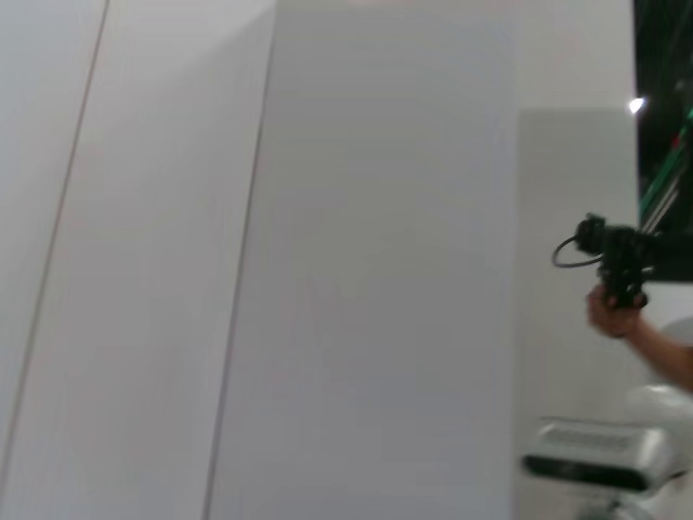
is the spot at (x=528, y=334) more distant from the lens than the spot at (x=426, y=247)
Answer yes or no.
yes

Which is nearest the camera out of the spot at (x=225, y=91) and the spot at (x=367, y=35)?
the spot at (x=225, y=91)

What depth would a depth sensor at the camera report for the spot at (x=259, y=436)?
85.1 centimetres

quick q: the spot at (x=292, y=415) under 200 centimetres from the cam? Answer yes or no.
yes

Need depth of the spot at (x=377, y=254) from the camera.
92.6 centimetres

